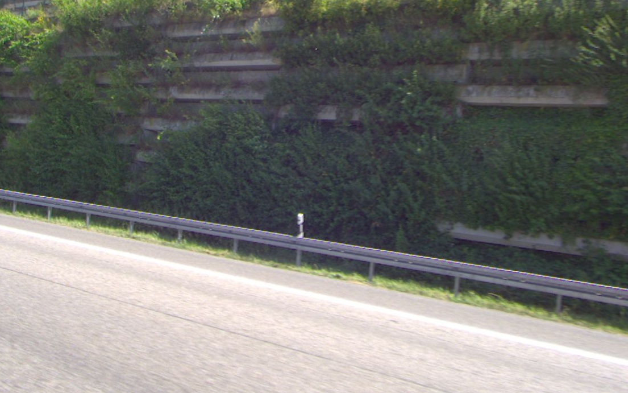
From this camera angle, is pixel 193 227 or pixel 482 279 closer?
pixel 482 279

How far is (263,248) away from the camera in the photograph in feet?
55.9

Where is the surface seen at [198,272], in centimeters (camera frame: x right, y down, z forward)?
(-230, 145, 1088)

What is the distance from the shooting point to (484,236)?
15.3m

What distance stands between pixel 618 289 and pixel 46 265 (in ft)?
39.1

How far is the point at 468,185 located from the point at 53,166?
16.5 metres

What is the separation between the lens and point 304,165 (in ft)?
58.3

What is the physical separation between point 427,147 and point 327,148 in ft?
11.2

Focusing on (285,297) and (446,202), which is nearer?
(285,297)

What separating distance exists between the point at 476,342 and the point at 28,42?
84.3 feet

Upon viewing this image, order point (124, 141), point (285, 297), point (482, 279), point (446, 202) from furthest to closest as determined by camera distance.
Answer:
point (124, 141)
point (446, 202)
point (482, 279)
point (285, 297)

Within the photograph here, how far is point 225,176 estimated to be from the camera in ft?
60.2

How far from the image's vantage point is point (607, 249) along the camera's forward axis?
13986mm

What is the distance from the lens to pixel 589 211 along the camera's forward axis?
14.1 m

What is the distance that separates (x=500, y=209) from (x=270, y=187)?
6665mm

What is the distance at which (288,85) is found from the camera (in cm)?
1870

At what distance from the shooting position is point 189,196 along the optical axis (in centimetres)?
1899

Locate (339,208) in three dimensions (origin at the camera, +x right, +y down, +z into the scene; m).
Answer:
(0.71, 0.33, 16.72)

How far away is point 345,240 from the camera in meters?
16.7

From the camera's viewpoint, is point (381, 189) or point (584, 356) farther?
point (381, 189)

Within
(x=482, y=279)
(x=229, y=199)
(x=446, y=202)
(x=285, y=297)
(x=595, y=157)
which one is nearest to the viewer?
(x=285, y=297)

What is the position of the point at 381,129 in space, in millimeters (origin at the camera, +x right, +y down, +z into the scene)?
(1954, -1895, 16876)

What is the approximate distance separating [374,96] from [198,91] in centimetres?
723
